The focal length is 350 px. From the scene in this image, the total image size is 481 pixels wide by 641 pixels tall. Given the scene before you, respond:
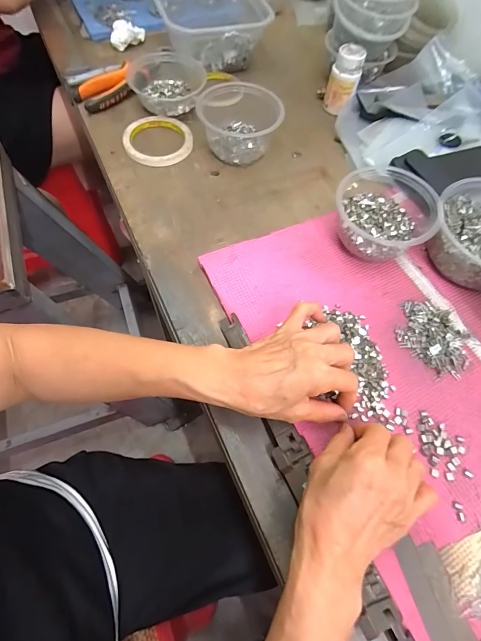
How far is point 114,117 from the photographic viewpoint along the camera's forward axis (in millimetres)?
534

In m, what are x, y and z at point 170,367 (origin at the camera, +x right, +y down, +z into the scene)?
(-0.060, 0.040, 0.300)

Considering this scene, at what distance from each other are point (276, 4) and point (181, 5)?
18.9 cm

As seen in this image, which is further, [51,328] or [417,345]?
[417,345]

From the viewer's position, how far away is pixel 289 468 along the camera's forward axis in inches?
12.42

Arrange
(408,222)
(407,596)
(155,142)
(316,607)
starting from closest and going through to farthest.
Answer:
(316,607)
(407,596)
(408,222)
(155,142)

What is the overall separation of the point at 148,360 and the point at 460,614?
323mm

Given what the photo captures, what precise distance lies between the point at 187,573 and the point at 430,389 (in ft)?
1.167

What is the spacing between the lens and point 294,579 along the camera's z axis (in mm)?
236

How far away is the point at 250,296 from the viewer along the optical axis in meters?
0.400

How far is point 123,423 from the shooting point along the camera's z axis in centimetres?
101.7

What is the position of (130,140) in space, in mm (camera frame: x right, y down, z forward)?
(-157, -257, 502)

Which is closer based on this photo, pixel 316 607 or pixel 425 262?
pixel 316 607

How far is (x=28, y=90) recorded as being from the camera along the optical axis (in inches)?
27.43

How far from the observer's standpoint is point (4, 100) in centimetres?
71.4

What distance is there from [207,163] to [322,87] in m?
0.256

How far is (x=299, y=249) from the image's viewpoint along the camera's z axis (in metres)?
0.431

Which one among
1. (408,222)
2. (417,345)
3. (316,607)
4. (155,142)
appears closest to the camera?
(316,607)

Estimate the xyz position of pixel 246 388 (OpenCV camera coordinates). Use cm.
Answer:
(0.5, 5.6, 28.6)

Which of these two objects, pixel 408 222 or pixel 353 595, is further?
pixel 408 222

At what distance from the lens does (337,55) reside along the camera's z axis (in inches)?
20.67

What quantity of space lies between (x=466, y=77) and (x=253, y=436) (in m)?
0.649

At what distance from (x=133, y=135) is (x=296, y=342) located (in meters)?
0.405
